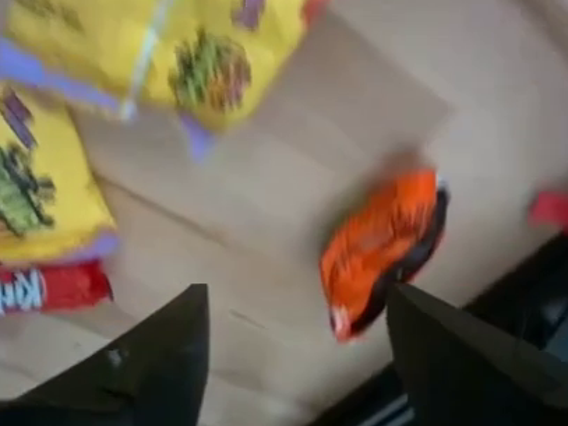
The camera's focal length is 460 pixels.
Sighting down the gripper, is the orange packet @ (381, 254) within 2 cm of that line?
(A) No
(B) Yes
(A) No
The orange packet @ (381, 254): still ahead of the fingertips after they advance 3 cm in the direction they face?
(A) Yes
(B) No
(A) Yes
